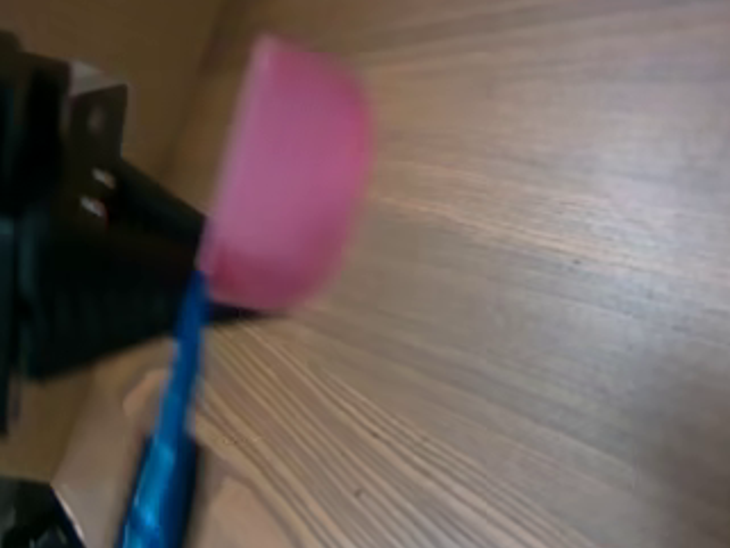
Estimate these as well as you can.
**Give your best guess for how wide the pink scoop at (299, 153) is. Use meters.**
The width across the pink scoop at (299, 153) works out to 0.036 meters.

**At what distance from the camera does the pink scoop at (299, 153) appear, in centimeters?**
Seen from the camera, the pink scoop at (299, 153) lies at a depth of 18.1 centimeters.

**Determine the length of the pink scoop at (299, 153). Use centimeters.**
From one end to the other, the pink scoop at (299, 153) is roughly 6.6 centimeters.

